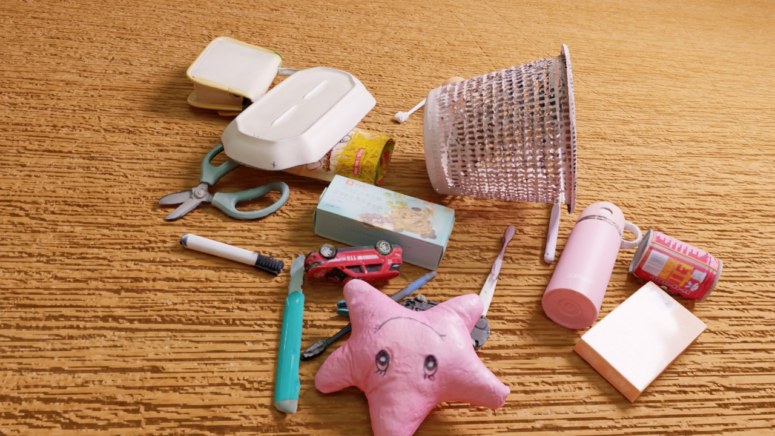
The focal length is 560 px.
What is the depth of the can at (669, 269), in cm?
73.1
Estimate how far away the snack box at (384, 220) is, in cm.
73.0
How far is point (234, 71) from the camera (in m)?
0.891
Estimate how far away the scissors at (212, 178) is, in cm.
75.7
